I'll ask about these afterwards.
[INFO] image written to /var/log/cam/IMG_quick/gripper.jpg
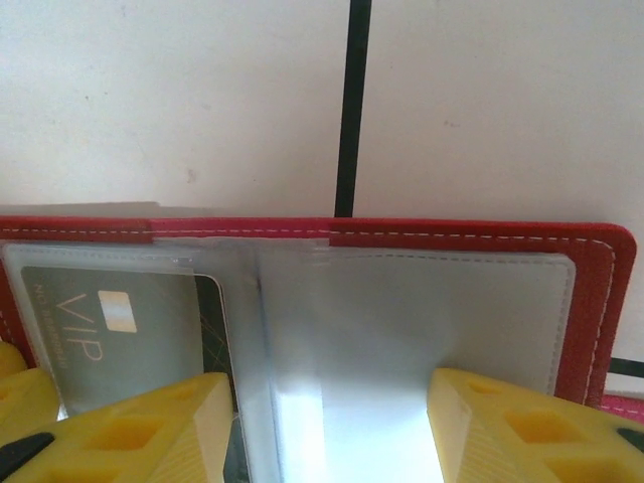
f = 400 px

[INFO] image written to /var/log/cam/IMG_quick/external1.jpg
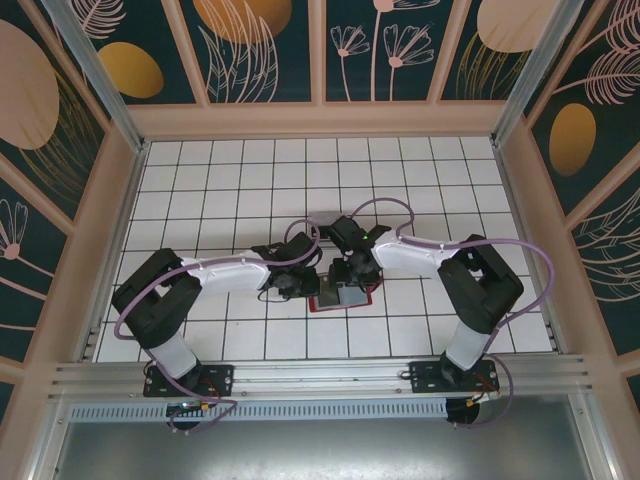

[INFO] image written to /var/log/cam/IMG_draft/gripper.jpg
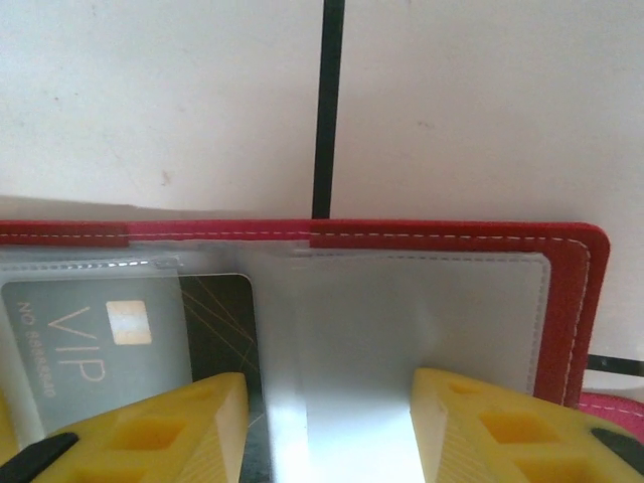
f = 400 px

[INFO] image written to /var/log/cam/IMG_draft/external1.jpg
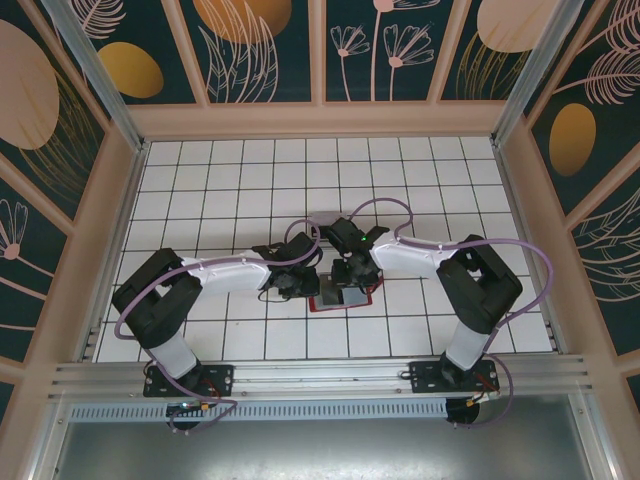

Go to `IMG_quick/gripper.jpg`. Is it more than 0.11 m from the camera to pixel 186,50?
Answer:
no
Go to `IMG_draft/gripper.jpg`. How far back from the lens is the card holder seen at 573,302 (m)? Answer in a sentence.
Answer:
It's about 0.081 m away.
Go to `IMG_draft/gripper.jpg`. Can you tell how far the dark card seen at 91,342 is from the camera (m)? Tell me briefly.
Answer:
Depth: 0.094 m.
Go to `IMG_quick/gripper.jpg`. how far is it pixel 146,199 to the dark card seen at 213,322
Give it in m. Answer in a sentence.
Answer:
The distance is about 0.034 m.
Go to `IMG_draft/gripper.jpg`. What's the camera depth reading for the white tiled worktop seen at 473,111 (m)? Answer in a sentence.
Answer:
The depth is 0.074 m.
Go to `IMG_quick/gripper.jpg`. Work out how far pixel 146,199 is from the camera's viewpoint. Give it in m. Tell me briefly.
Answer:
Estimated at 0.095 m.
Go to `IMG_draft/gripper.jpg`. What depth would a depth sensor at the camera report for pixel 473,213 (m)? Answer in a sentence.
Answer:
That's 0.081 m.
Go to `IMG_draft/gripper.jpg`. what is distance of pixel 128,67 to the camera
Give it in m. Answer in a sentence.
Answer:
The depth is 0.081 m.
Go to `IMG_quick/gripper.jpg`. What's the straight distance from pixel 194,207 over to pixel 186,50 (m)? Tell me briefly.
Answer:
Roughly 0.033 m in a straight line.
